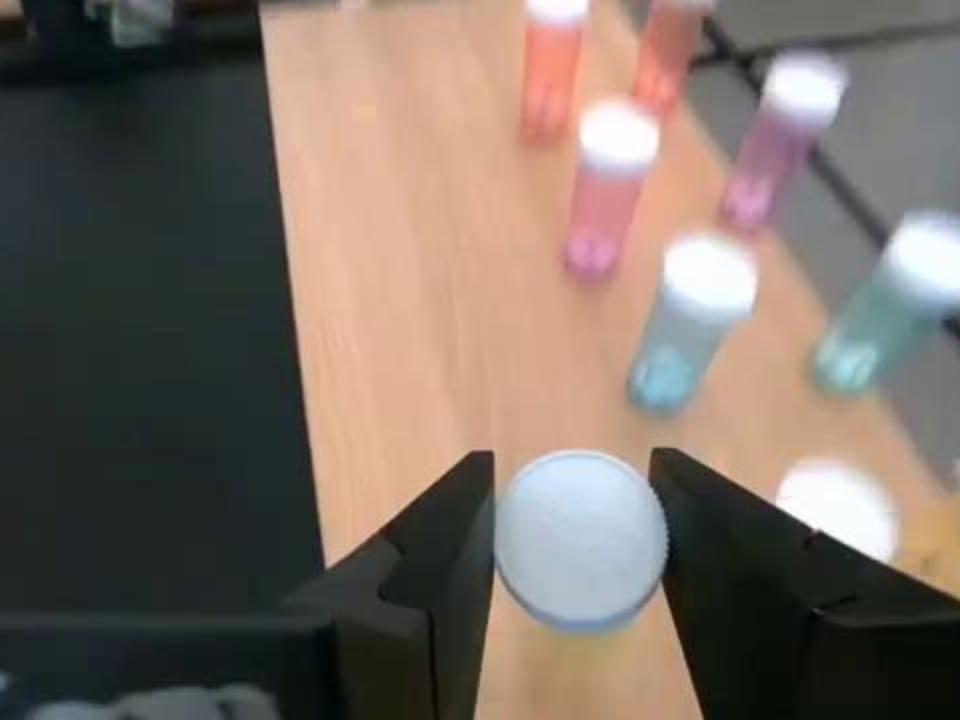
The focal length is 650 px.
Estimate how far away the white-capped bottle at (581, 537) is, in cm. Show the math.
Real size ≈ 2.6 cm
Edge pixels: (581, 453), (581, 633)
Apparent size = 633 - 453 = 180 px
Depth = focal length · real size / apparent size = 650 · 2.6 / 180 = 9.4 cm
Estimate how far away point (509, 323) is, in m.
0.238
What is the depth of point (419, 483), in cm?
20.3
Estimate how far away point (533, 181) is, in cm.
28.1
